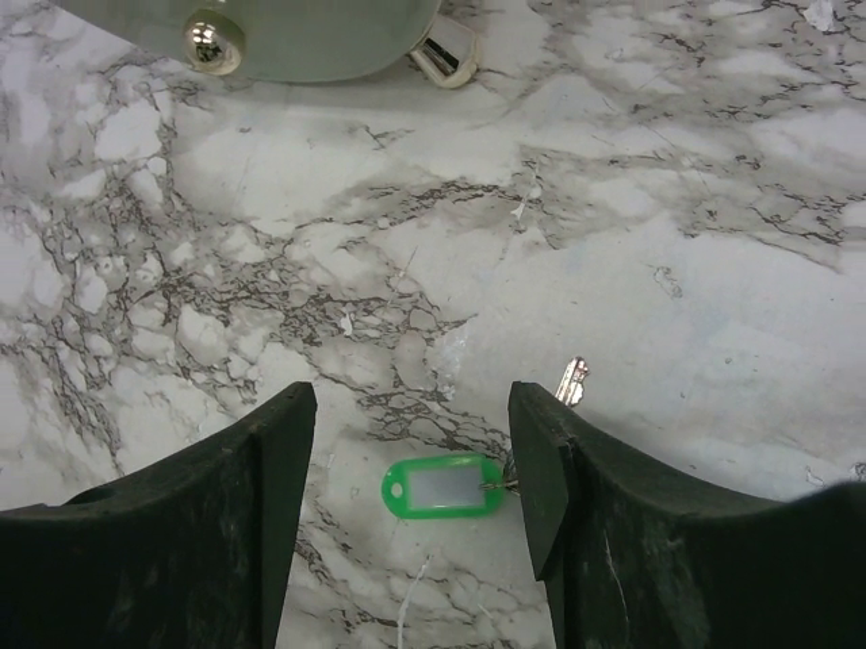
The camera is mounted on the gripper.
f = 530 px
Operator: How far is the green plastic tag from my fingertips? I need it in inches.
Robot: Around 2.6 inches
